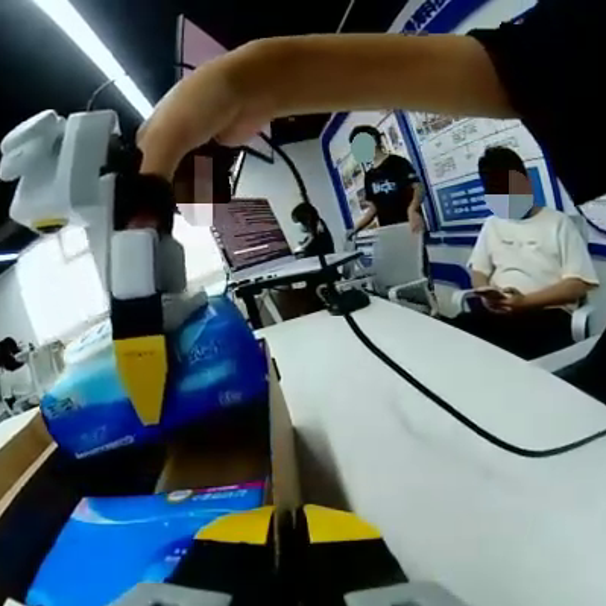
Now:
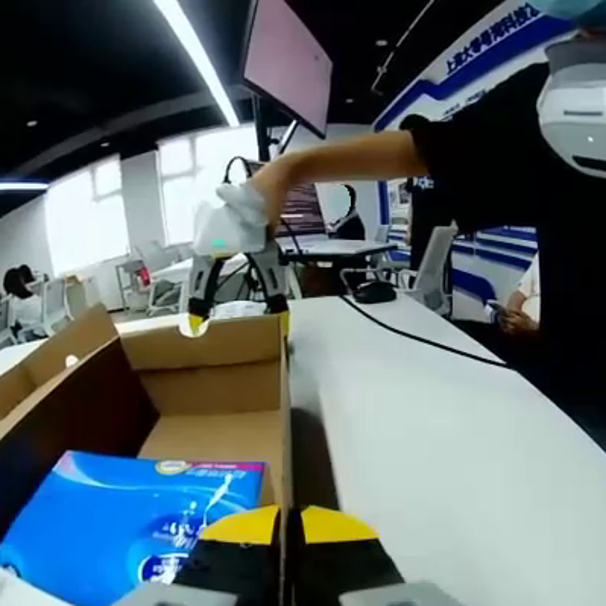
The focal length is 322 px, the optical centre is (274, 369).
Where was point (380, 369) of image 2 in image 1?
[372, 377]
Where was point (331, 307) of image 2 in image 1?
[313, 324]
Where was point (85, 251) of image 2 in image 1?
[65, 314]
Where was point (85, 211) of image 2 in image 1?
[58, 275]
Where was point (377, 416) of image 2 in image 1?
[377, 422]
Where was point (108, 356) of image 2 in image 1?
moved
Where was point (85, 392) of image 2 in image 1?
moved
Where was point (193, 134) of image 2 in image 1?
hidden
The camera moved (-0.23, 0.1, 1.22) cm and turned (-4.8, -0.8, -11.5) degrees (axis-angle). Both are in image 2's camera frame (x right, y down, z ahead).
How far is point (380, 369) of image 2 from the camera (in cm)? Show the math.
Match in image 1: (372, 377)
Lens distortion: small
Corrected for the turn = (372, 377) rotated by (4.8, 0.8, 11.5) degrees = (376, 370)
Parallax in x = 376 - 380 = -4 px, too small to triangulate
Depth by eye ≈ 35.8 cm
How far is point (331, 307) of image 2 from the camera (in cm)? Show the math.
Match in image 1: (313, 324)
Lens distortion: small
Corrected for the turn = (313, 324) rotated by (4.8, 0.8, 11.5) degrees = (329, 306)
Parallax in x = 329 - 331 = -2 px, too small to triangulate
Depth by eye ≈ 66.1 cm
